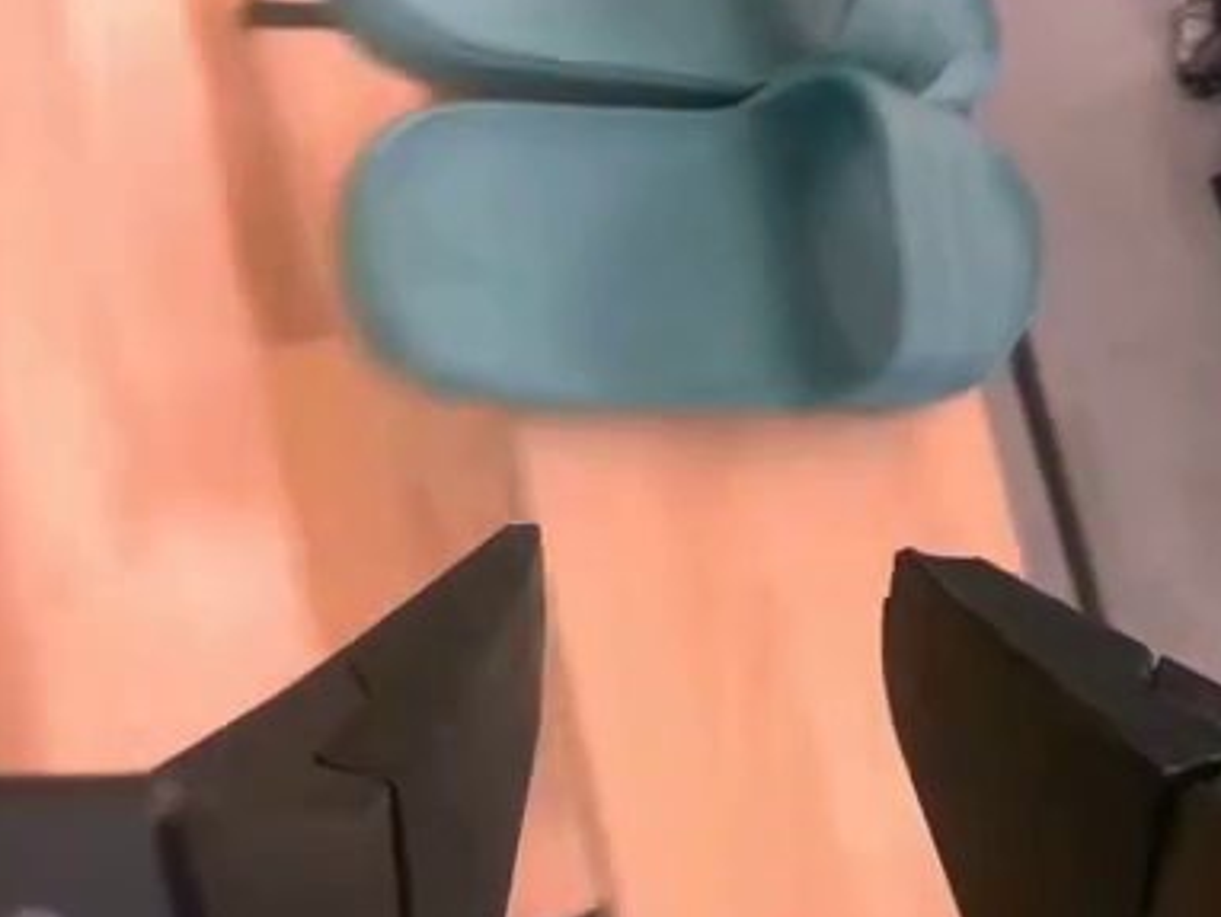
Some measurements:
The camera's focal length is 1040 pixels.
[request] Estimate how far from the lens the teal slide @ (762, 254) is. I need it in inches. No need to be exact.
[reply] 12 inches.
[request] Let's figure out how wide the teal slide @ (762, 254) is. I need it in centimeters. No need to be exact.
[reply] 9 centimeters.
